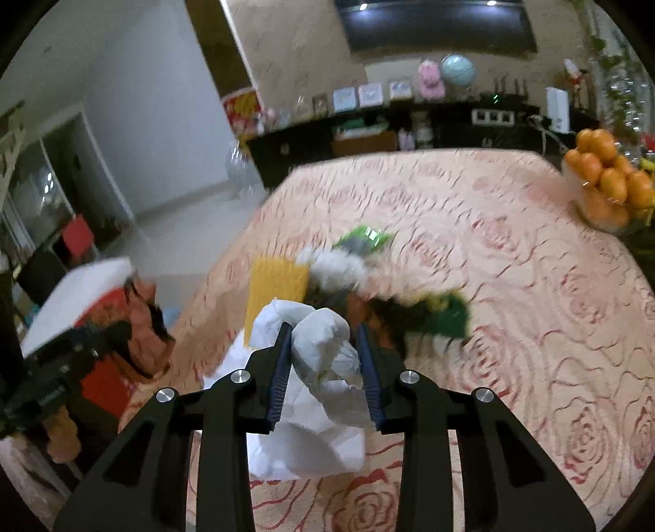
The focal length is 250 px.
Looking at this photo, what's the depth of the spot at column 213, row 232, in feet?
Somewhere near 5.1 feet.

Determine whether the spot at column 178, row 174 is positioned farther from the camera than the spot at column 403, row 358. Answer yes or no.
Yes

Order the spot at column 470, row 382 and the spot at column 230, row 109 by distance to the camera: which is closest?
The spot at column 470, row 382, by the look of it.

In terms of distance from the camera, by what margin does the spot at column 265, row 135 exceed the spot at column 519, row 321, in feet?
Depth difference is 3.7 feet.

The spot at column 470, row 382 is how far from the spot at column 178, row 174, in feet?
It's about 9.4 feet.

